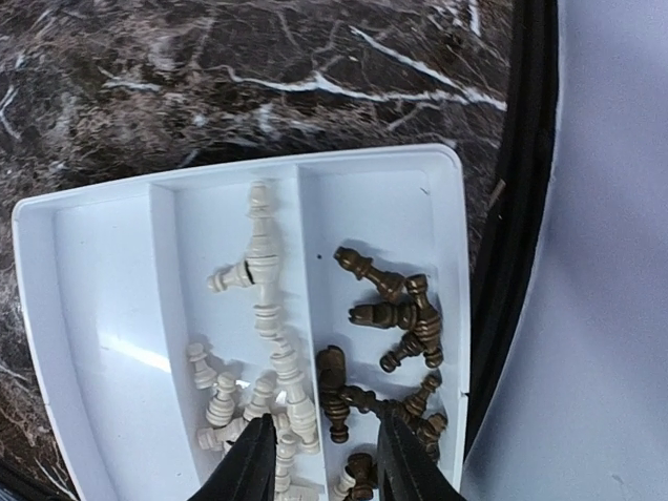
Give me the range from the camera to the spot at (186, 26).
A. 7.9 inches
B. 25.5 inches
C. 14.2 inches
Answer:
A. 7.9 inches
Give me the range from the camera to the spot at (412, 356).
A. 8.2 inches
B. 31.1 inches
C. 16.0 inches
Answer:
A. 8.2 inches
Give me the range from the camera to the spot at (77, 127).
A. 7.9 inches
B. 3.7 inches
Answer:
A. 7.9 inches
